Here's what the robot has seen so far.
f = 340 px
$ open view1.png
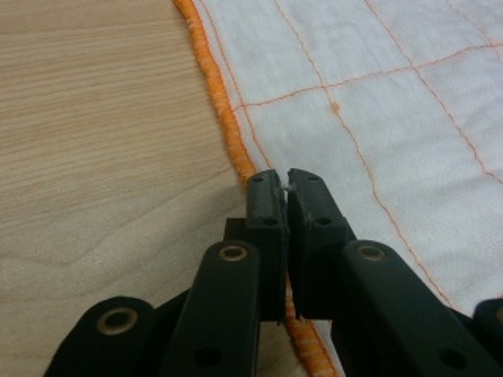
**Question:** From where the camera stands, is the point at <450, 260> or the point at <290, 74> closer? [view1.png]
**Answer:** The point at <450, 260>

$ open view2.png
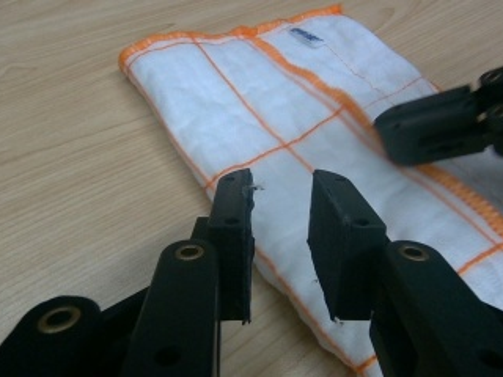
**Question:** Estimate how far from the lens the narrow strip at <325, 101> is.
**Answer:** 18.5 centimeters

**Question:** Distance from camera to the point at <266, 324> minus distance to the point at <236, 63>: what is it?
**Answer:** -5.9 centimeters

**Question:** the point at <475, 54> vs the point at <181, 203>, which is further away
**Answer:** The point at <475, 54>

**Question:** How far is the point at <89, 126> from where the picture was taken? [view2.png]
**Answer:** 17.9 centimeters

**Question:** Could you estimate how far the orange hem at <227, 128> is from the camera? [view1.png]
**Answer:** 12.9 centimeters

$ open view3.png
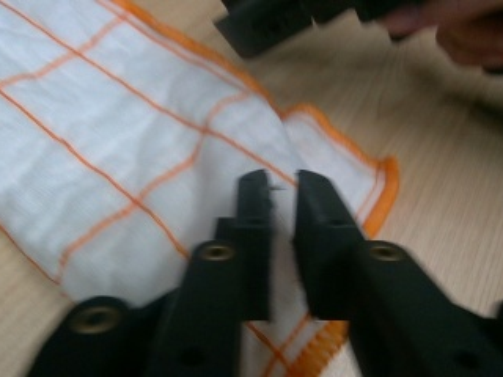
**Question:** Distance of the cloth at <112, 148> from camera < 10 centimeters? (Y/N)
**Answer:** N

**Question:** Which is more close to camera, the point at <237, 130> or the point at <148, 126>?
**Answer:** The point at <237, 130>

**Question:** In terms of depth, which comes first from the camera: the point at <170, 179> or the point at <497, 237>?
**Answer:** The point at <170, 179>

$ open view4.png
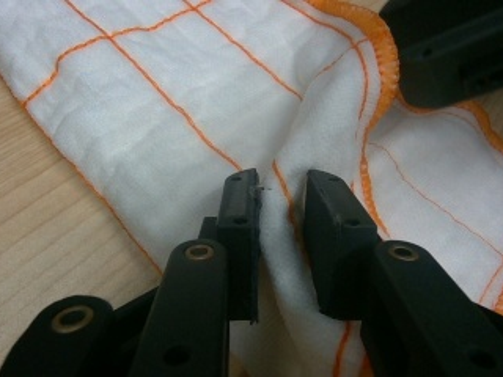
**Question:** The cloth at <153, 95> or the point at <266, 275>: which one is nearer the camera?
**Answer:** The point at <266, 275>

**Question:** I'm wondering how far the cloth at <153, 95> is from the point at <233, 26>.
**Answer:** 5.5 centimeters

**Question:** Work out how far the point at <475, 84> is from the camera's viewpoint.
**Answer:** 10.0 centimeters

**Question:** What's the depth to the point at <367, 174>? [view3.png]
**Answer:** 17.0 centimeters

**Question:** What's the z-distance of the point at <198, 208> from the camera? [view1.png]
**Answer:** 11.3 centimeters

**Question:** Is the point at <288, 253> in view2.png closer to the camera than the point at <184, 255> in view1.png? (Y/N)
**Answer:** N

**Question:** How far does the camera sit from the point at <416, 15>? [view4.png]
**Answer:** 11.7 centimeters

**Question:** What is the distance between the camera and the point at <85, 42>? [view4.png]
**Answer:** 13.2 centimeters

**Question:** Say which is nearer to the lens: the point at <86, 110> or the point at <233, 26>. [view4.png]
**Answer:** The point at <86, 110>

